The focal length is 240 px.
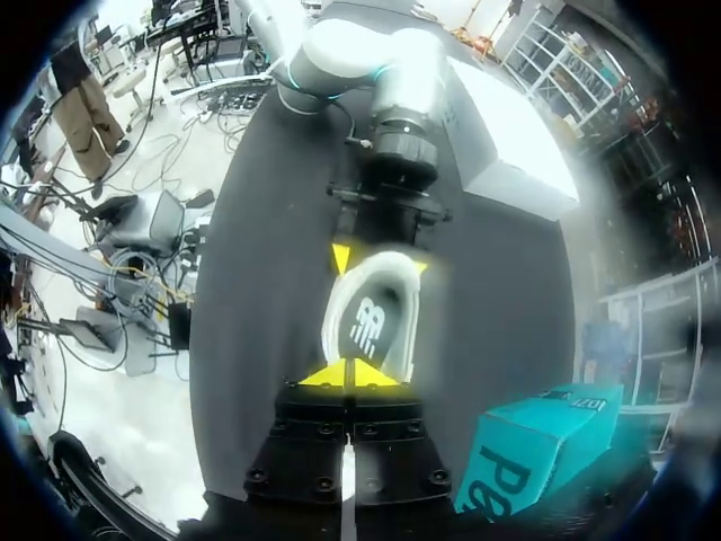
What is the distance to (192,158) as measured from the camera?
1.09 m

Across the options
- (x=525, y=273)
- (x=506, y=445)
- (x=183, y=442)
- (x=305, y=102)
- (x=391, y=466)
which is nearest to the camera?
(x=391, y=466)

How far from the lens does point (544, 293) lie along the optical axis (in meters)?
0.34

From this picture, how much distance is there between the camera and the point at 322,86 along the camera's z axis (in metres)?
0.25

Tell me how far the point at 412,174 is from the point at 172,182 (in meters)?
1.46

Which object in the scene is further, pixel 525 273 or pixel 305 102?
pixel 525 273

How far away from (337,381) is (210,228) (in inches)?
11.16

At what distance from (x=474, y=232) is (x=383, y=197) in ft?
0.61

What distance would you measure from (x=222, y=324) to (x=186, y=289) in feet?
2.60

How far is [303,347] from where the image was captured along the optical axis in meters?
0.26

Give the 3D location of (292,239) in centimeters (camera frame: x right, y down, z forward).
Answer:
(-7.6, -4.2, 29.1)

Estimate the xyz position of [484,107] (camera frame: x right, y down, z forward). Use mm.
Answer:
(239, -300, 304)

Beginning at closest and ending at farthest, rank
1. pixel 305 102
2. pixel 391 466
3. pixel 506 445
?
1. pixel 391 466
2. pixel 506 445
3. pixel 305 102

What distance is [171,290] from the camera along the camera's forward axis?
788 mm

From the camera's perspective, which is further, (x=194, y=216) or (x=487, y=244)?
(x=194, y=216)

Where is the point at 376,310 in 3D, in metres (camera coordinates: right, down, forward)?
(0.024, 0.038, 0.240)

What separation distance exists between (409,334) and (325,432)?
158 mm

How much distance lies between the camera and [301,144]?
13.04 inches

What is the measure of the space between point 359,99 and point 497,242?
0.38 m

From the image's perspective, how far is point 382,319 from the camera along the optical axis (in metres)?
0.24

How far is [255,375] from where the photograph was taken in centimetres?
24.4

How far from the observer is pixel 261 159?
1.031 ft

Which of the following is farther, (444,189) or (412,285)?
(444,189)
